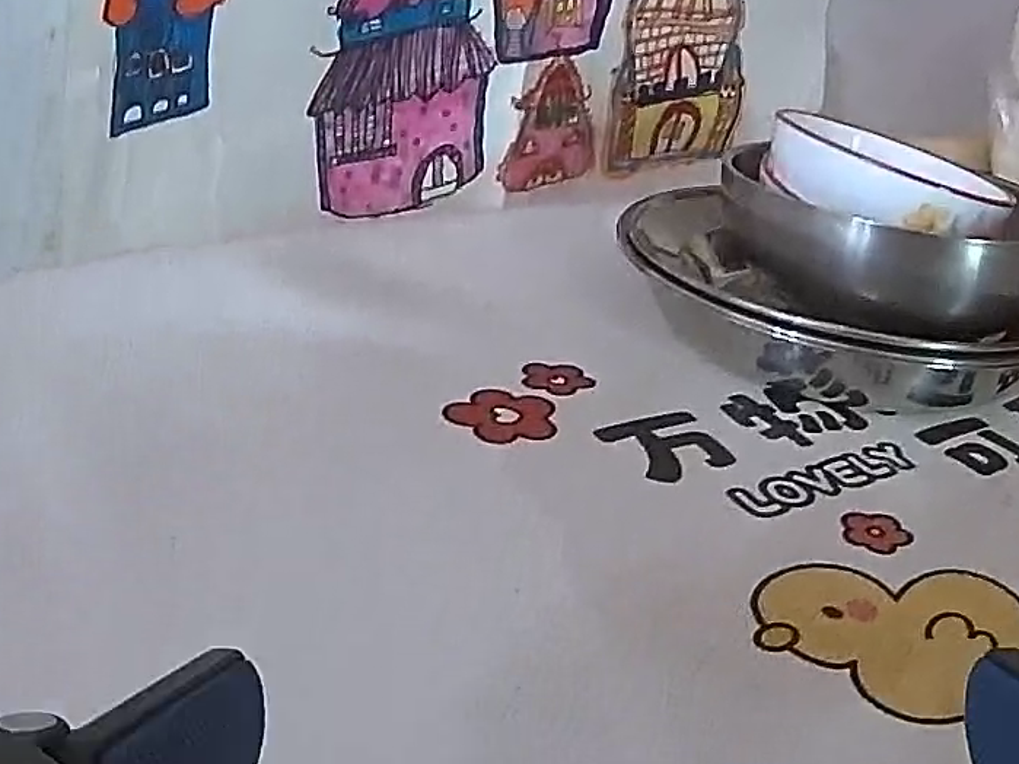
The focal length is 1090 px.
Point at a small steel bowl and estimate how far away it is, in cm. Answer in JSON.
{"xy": [906, 283], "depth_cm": 32.6}
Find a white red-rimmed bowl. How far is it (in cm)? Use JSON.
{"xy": [833, 165], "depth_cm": 33.7}
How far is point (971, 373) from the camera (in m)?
0.336
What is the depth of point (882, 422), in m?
0.338
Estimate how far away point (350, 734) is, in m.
0.195
